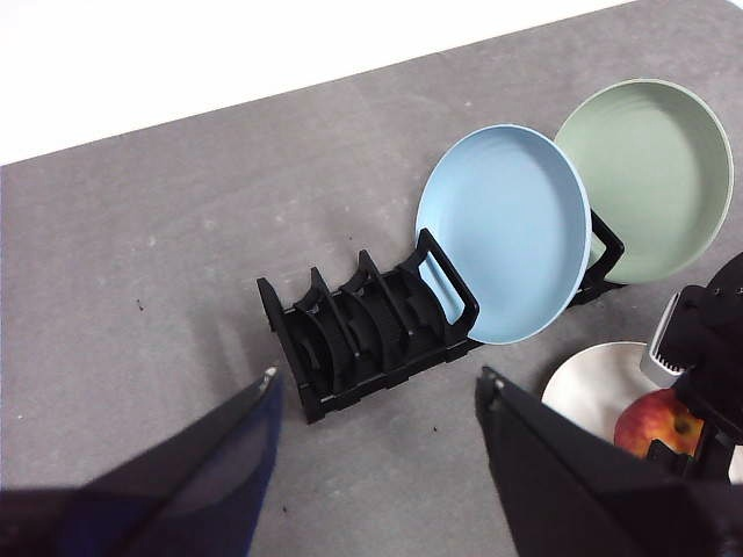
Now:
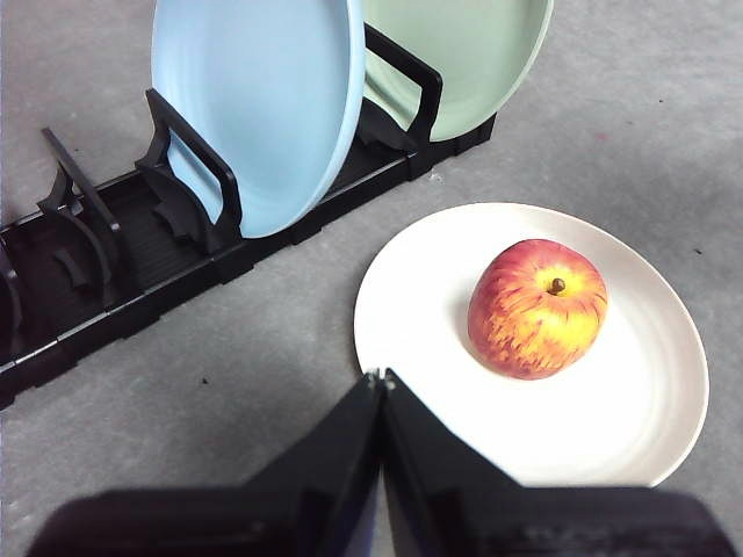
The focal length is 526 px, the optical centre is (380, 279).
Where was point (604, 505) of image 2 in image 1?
on the gripper
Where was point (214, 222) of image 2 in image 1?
[451, 323]
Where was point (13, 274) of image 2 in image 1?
[331, 337]
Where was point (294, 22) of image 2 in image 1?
[534, 213]
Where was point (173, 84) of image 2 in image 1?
[437, 220]
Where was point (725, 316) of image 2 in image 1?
out of view
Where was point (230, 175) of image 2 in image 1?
[476, 305]
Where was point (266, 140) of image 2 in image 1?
[494, 275]
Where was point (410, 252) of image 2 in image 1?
[579, 368]
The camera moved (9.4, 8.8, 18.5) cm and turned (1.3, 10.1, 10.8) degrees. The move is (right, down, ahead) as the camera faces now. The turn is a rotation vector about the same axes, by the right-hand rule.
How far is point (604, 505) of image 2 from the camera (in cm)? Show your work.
Same point in image 1: it moves with the camera, so can't triangulate
Depth ≈ 5.5 cm
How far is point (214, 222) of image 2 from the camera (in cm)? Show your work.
Same point in image 1: (451, 323)
Lens distortion: small
Corrected for the turn = (451, 323) rotated by (-1.3, -10.1, -10.8) degrees = (366, 329)
Parallax in x = 366 - 214 = 152 px
Pixels from centre = 366 - 380 = -14 px
Depth = (focal length * move right - pixels from centre * move ahead) / parallax = (526 * 9.4 - (-14) * 18.5) / 152 = (4944.4 - (-259)) / 152 = 5203.4 / 152 = 34.2 cm
